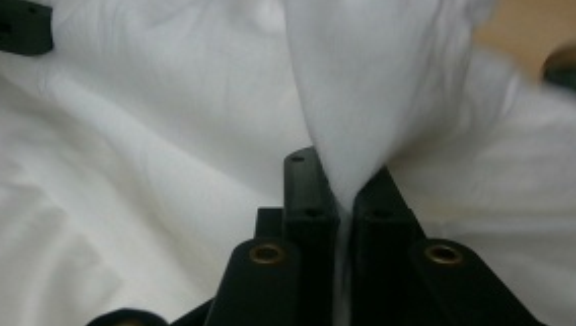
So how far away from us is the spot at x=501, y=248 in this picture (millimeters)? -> 155 mm
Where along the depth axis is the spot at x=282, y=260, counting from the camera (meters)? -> 0.071 m
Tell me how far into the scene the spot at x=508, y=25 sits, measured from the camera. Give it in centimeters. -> 23.3 cm
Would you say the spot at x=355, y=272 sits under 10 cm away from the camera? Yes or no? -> yes
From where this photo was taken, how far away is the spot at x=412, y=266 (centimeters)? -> 7.0 cm
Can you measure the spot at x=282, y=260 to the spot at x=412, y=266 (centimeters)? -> 2.1 cm
